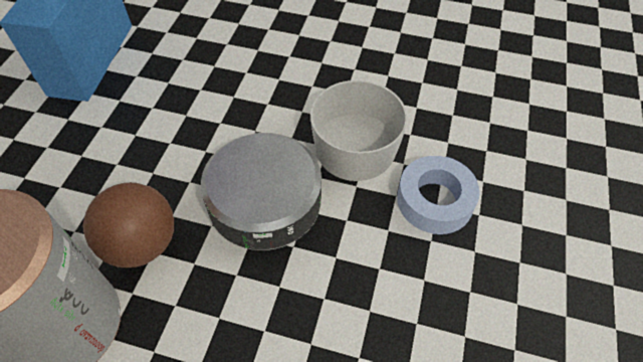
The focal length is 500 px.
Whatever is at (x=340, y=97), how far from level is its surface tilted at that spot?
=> 85°.
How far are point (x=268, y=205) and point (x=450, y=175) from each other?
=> 139 millimetres.
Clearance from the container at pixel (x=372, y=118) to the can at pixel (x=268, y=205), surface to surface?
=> 10 millimetres.
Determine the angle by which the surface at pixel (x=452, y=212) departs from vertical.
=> 90°.
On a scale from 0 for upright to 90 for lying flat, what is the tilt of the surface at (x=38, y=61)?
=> 0°.
